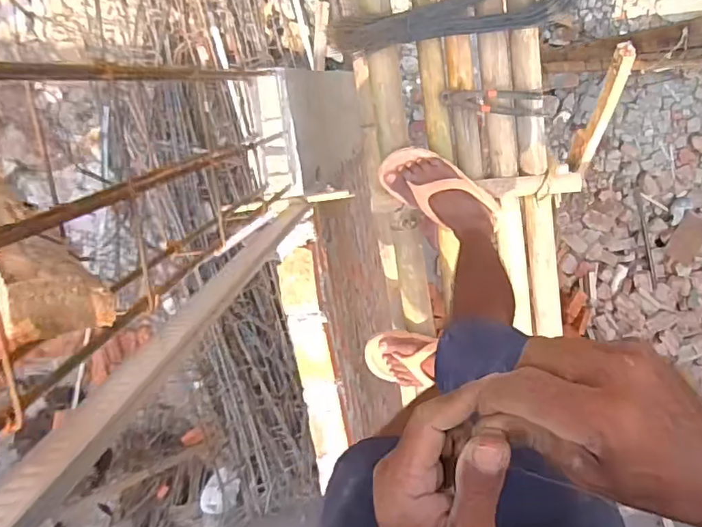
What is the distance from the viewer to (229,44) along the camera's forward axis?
2.682m

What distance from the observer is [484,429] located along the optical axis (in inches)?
11.11

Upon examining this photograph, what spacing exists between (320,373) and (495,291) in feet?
2.184

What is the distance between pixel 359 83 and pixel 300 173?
222 mm

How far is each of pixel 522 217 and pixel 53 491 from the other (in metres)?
0.882

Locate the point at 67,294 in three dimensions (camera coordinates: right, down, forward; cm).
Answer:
(-17.8, 1.7, 39.3)

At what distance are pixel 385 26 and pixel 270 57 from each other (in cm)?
192.0

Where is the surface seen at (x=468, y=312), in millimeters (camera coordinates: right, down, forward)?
(151, 60, 671)

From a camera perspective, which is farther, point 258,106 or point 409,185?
point 258,106

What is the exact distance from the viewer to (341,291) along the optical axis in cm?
145.2

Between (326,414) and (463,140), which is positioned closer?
(463,140)

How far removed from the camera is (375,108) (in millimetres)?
1008

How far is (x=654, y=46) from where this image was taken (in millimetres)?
1272

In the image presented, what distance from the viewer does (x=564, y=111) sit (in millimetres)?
2650

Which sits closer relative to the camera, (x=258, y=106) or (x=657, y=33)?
(x=258, y=106)

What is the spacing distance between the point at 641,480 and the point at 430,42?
2.826ft

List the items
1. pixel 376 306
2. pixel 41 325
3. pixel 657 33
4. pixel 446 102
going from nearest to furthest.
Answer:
pixel 41 325 → pixel 446 102 → pixel 657 33 → pixel 376 306

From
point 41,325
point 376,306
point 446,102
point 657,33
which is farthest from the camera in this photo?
point 376,306

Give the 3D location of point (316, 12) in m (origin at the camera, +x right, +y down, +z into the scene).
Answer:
(-0.163, -1.254, 2.638)

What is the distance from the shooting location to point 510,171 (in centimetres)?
101.6

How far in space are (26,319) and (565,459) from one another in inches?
12.97

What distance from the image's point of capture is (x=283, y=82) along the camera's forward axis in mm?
1070

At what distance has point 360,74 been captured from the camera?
41.88 inches
